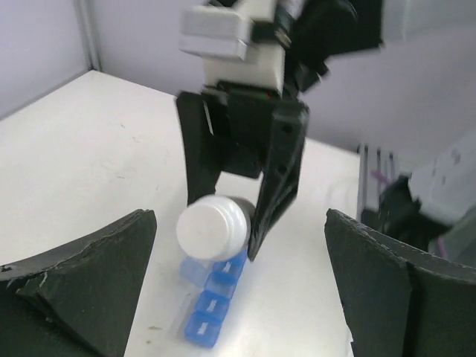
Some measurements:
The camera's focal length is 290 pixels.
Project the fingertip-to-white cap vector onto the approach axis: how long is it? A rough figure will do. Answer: 1 in or so.
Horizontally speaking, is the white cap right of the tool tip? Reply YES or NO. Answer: NO
